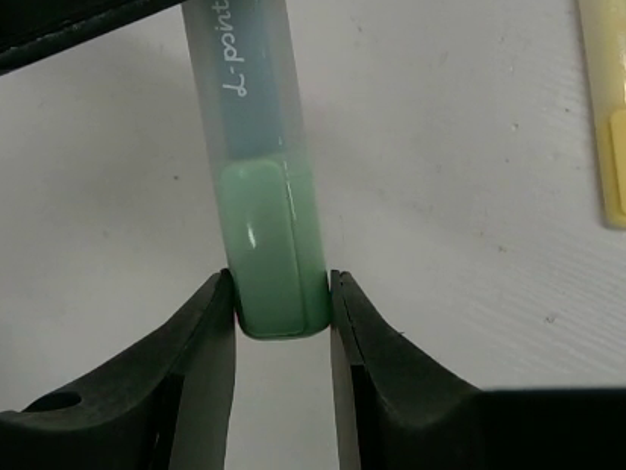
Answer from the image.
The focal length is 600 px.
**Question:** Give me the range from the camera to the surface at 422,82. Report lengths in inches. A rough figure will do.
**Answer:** Roughly 11 inches.

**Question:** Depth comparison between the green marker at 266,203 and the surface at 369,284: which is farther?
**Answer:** The surface at 369,284 is deeper.

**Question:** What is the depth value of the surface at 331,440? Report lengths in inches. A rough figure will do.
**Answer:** Close to 11 inches.

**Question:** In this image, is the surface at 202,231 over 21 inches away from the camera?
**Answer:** No.

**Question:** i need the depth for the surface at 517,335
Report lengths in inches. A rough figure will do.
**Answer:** Roughly 10 inches.

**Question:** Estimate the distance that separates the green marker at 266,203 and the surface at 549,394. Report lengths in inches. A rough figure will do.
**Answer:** ~4 inches

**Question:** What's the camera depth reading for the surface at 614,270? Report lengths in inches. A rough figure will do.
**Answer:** Maybe 10 inches.

